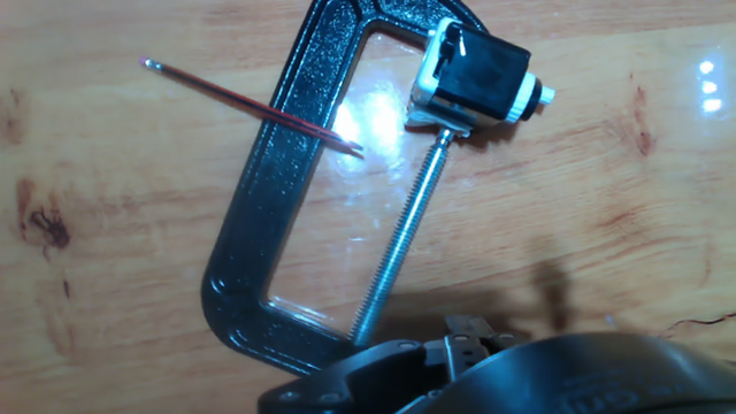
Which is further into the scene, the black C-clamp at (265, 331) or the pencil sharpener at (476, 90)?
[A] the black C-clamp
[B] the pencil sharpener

A

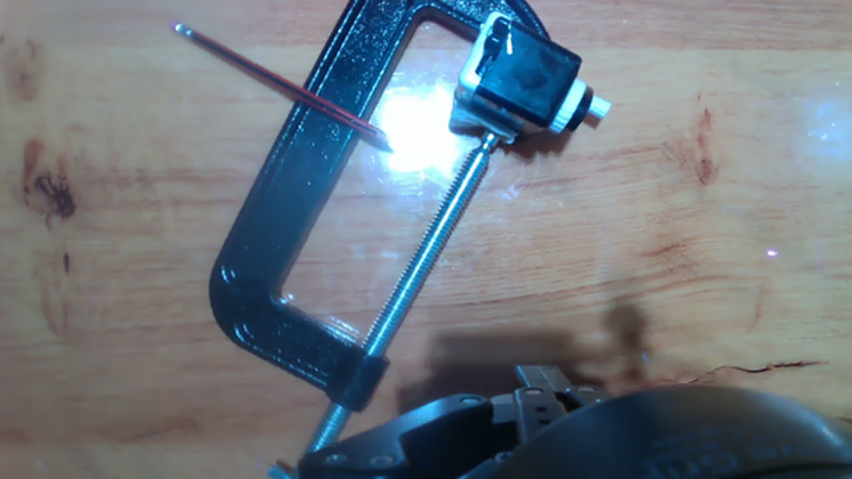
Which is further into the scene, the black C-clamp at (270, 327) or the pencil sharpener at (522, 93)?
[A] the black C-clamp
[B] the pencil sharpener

A

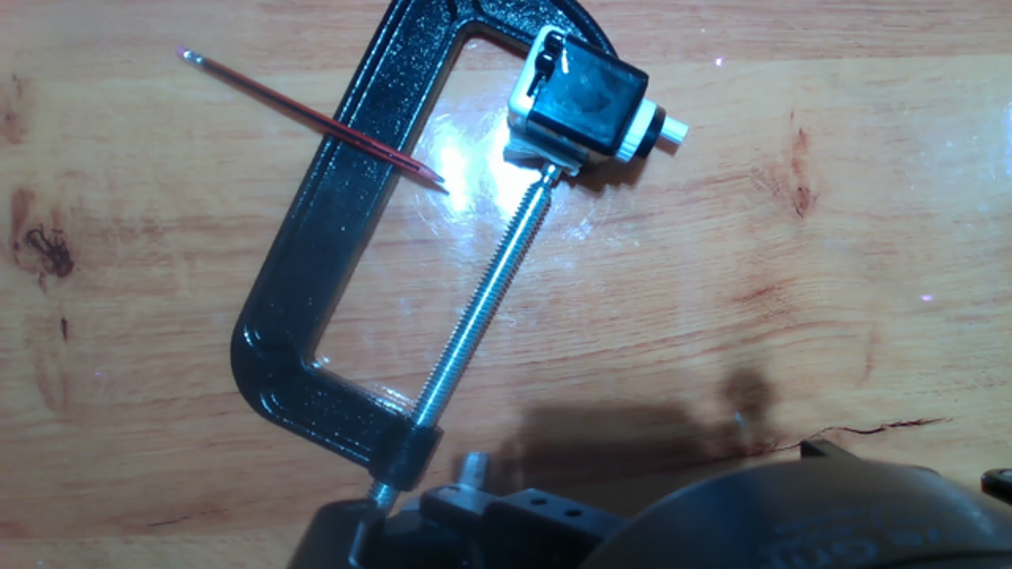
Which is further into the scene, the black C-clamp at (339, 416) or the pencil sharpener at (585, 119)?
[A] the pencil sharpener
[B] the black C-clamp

B

